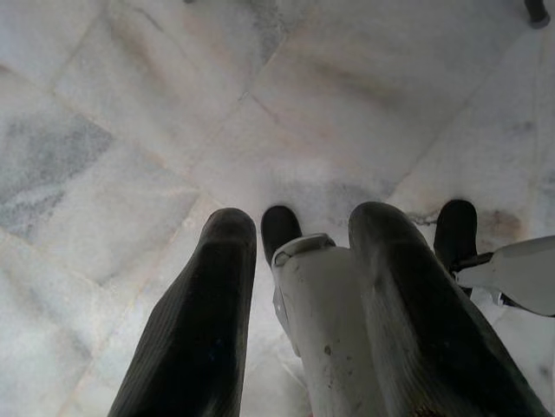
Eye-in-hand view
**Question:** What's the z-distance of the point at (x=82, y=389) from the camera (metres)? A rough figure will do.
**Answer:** 0.64

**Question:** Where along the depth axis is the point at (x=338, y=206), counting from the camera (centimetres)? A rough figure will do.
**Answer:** 62

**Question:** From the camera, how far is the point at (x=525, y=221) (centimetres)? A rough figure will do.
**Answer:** 63

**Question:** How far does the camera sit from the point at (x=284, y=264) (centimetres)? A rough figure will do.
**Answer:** 31

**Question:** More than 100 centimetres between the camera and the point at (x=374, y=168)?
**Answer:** no

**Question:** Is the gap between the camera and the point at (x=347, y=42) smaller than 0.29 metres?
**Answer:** no

